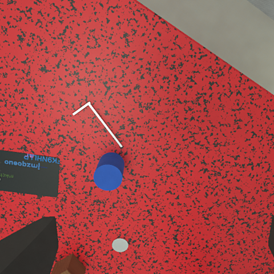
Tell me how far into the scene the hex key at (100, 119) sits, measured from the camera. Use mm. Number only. 303
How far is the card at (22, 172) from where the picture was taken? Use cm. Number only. 32.7
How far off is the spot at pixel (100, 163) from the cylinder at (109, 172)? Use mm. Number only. 18
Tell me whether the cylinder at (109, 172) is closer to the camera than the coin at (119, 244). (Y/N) Y
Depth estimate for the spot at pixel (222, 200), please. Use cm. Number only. 33.5
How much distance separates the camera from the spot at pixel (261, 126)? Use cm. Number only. 30.5
